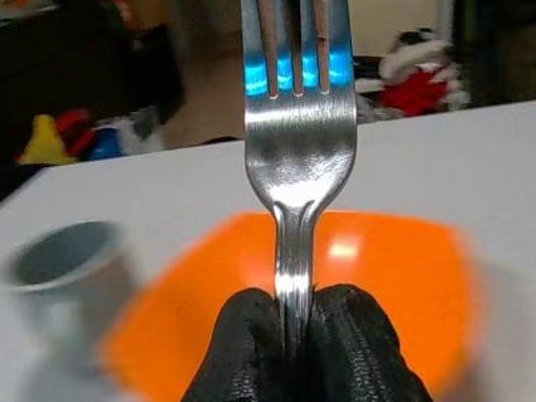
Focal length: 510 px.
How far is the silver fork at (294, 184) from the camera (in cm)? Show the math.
Real span ~ 2.0 cm
Edges: (252, 185), (344, 183)
Span in pixels = sqrt((344 - 252)**2 + (185 - 183)**2) = 92 px
Depth = focal length * real span / span in pixels = 510 * 2.0 / 92 = 11.1 cm
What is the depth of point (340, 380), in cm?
6.9
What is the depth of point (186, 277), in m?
0.301
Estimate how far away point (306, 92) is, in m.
0.116
